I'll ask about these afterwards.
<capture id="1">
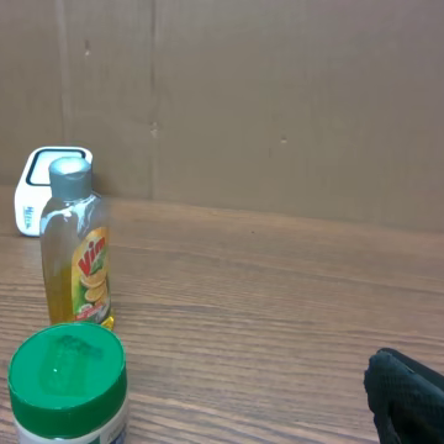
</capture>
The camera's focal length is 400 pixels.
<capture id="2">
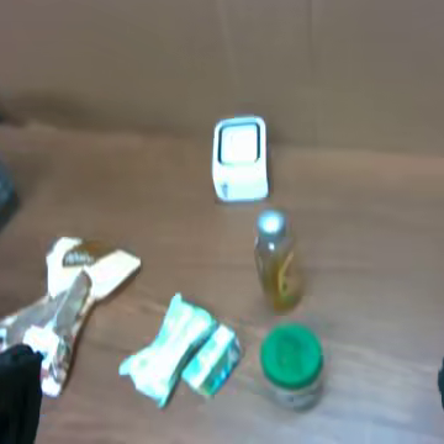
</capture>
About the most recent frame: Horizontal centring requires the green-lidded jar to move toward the left.
